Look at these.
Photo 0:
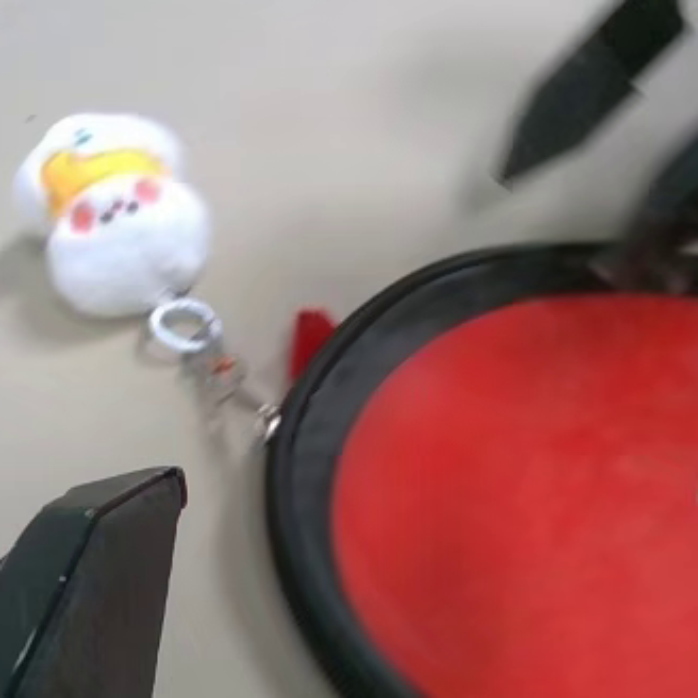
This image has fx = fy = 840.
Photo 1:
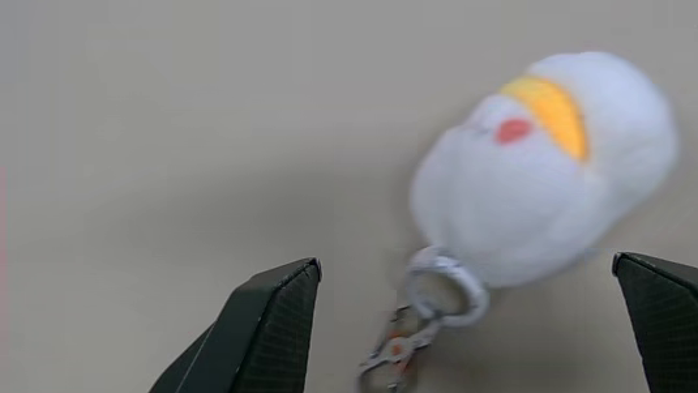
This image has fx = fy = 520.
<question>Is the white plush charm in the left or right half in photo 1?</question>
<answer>right</answer>
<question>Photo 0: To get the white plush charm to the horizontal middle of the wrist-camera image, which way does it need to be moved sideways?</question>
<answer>right</answer>
